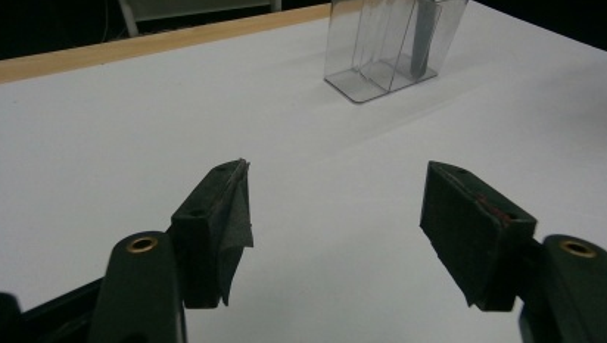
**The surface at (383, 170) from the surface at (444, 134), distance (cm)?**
I'd say 8.1 centimetres.

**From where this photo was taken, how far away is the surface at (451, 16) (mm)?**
Its depth is about 302 millimetres.

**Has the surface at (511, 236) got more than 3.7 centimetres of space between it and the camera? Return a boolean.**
True

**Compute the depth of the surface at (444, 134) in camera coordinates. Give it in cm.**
I'd estimate 28.9 centimetres.

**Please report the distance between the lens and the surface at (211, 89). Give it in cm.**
It's about 31.5 centimetres away.

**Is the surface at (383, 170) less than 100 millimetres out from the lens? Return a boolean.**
False

